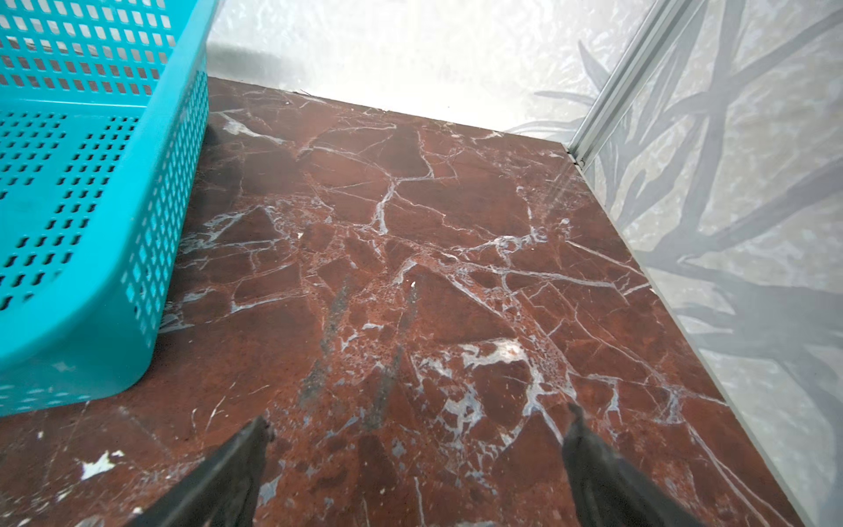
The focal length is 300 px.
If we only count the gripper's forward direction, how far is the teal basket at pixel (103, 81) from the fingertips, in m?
0.266 m.
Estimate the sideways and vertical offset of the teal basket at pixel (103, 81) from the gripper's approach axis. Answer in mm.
Left 287 mm, up 107 mm.
